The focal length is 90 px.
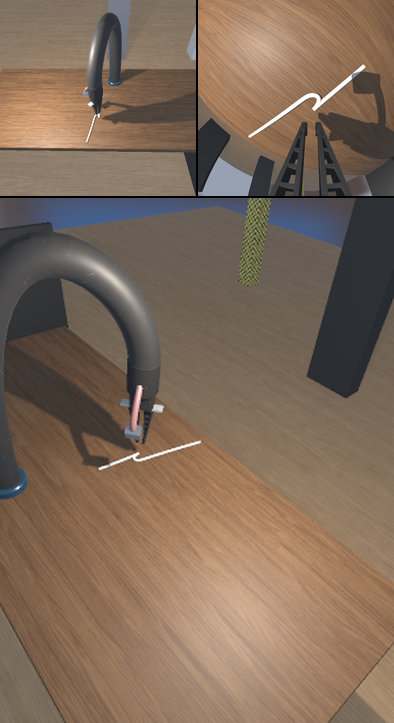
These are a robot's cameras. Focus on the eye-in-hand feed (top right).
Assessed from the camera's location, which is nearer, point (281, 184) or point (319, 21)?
point (281, 184)

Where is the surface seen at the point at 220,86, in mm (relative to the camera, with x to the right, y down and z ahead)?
(-158, -24, 147)

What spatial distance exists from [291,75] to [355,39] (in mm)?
114

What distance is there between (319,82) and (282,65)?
5.8 centimetres

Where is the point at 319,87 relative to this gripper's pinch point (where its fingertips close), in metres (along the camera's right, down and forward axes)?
(0.017, -0.048, 0.026)

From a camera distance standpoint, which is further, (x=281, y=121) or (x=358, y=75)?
(x=281, y=121)

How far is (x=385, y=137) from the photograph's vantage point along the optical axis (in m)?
0.178

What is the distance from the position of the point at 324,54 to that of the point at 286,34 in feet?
0.196

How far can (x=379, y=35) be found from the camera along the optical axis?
0.083m

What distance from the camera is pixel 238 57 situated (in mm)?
123

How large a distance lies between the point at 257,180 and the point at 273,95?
186.6cm

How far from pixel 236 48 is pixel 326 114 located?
19.1 centimetres

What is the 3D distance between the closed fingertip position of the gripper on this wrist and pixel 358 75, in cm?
10.6

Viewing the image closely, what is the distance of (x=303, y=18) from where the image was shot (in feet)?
0.310

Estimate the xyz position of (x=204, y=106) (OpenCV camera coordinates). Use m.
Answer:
(-1.894, 0.176, 1.238)

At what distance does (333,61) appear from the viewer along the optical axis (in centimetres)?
11.6

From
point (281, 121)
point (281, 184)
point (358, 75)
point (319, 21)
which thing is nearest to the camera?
point (281, 184)

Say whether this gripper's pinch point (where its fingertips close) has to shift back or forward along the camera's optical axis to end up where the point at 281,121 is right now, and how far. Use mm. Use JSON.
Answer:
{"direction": "forward", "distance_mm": 57}

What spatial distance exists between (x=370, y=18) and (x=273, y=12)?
155mm

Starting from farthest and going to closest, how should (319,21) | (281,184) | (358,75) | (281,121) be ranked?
(281,121) > (358,75) > (319,21) > (281,184)

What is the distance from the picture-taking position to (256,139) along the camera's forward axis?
19.8 centimetres

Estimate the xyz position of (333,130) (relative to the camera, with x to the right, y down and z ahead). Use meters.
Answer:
(0.074, 0.066, 0.167)

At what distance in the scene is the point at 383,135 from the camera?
17.4 centimetres

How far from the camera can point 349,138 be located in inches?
6.95

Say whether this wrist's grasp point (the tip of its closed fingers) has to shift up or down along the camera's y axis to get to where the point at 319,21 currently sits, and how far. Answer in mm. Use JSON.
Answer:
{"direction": "up", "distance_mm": 140}

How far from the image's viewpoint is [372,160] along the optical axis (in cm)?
24.7

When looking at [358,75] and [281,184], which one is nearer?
[281,184]
